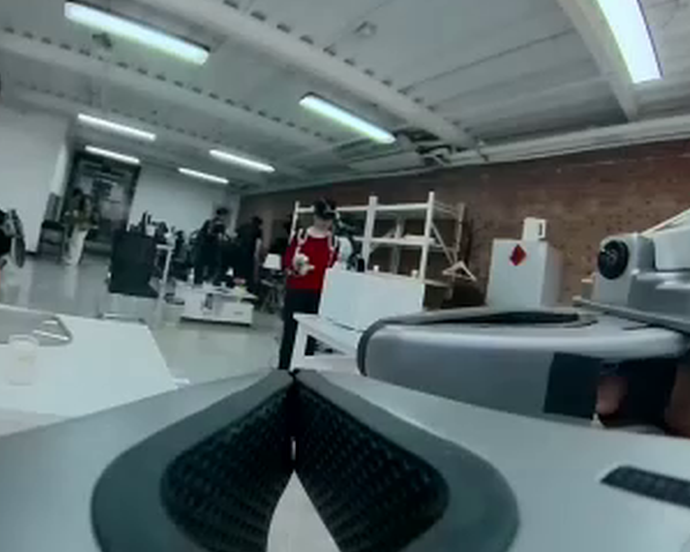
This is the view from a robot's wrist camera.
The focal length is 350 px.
If I'm looking through this camera, how far away is the cup near (19, 354)?
0.48 metres.
How much farther than pixel (585, 8) is pixel (557, 250) from the camera?
1.79 metres.
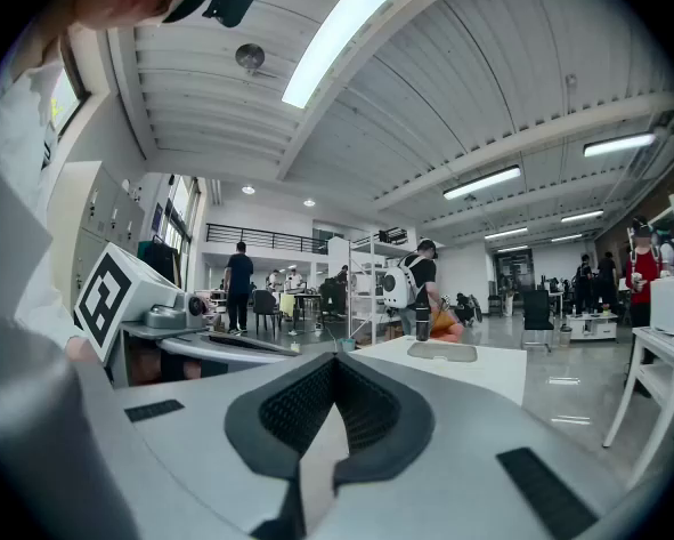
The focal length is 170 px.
If I'm looking through this camera, how far away is the dish near (441, 351)?
0.83 metres.
